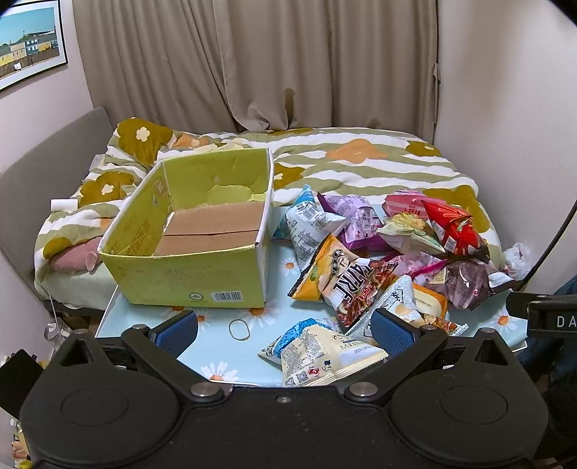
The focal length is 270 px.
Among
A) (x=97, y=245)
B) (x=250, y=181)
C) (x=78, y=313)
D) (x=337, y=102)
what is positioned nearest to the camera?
(x=250, y=181)

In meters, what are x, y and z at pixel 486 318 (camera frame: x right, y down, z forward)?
(0.317, 0.107, 0.329)

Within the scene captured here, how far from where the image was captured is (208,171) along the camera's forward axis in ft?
1.823

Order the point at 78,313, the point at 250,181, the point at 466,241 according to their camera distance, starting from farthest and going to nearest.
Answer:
the point at 78,313 > the point at 250,181 > the point at 466,241

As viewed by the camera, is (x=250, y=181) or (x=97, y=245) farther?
(x=97, y=245)

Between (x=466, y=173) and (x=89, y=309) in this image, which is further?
(x=466, y=173)

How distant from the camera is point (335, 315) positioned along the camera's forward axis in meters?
0.382

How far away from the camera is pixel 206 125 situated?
152.8 cm

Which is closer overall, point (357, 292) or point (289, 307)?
point (357, 292)

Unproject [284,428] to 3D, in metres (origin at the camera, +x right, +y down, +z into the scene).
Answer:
(0.000, 0.038, 0.048)

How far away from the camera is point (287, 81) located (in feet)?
4.107

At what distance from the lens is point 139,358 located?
73 mm

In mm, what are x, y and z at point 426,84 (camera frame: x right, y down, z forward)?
(832, -983, 1212)

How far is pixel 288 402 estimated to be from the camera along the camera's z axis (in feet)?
0.185

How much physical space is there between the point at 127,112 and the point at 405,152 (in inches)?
66.46

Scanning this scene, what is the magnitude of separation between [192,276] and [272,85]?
52.94 inches

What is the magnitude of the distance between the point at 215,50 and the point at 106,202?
100.1cm

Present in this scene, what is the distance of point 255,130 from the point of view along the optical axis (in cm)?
134.5

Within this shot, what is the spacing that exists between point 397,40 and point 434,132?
61.9 centimetres

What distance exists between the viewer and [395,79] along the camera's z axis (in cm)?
124.8

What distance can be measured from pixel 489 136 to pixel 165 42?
5.852 ft

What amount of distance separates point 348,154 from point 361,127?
0.471 metres

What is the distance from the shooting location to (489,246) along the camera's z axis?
69.6 cm
